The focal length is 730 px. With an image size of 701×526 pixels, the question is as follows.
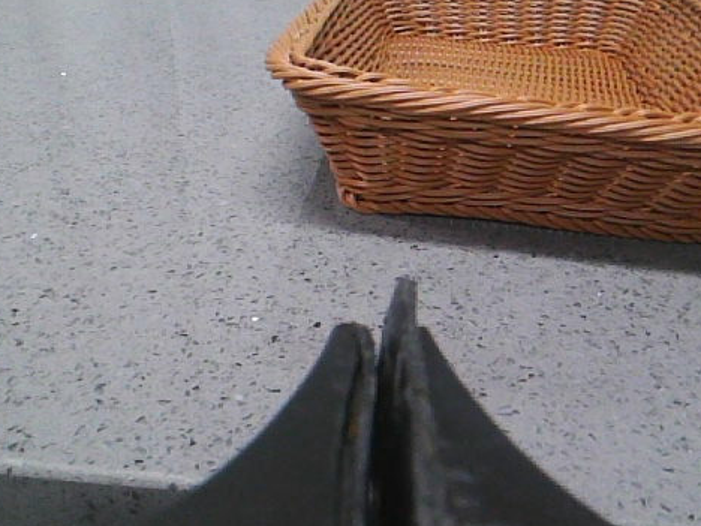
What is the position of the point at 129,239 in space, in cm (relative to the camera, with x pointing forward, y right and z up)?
(29.1, -8.5, 1.0)

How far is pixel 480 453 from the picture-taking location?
7.9 cm

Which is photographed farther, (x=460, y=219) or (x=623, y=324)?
(x=460, y=219)

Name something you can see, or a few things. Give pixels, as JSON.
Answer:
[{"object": "brown wicker basket", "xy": [566, 95]}]

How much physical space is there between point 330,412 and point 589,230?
0.25m

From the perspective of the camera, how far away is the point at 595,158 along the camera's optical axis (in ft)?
0.88

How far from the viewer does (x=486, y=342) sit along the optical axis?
0.25 meters

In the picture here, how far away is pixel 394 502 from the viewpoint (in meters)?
0.09

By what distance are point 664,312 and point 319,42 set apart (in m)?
0.20

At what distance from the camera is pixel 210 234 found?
297 mm

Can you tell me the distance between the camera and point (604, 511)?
0.663ft

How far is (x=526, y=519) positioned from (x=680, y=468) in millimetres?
160

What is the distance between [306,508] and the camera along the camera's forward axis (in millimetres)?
67

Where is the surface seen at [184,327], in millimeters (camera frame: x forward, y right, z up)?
(245, -54, -21)

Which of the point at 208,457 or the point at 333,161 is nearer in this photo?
the point at 208,457

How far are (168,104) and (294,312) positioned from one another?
0.700ft

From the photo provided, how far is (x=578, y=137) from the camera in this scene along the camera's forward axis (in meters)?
0.26
